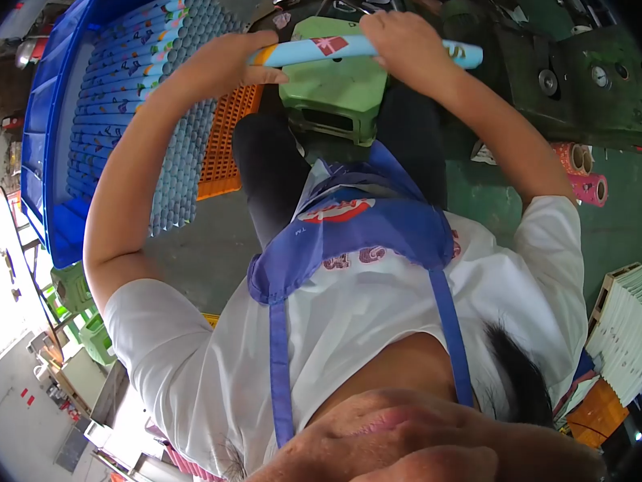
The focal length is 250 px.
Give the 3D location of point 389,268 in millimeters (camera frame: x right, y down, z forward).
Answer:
(66, 26, 235)

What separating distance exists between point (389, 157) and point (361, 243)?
39.6 cm

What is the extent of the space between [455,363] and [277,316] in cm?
15.1

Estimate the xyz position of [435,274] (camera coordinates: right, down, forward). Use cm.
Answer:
(10.2, 3.0, 20.3)

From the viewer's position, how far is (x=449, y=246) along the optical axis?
220 millimetres

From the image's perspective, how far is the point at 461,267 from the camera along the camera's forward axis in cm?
19.2

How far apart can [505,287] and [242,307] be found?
23.6cm

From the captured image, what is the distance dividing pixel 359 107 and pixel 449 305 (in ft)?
1.802

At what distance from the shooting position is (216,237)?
124.7cm

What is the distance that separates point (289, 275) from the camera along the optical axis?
22.9 centimetres

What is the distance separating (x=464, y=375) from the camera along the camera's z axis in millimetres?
142

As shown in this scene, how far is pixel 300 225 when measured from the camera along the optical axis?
0.278m

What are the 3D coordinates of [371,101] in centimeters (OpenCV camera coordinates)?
(13.0, -35.5, 55.4)

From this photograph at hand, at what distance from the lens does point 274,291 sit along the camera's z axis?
0.225 metres

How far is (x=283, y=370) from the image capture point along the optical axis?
0.169 meters

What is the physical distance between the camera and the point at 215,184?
91.0cm

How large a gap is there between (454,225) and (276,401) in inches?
9.74
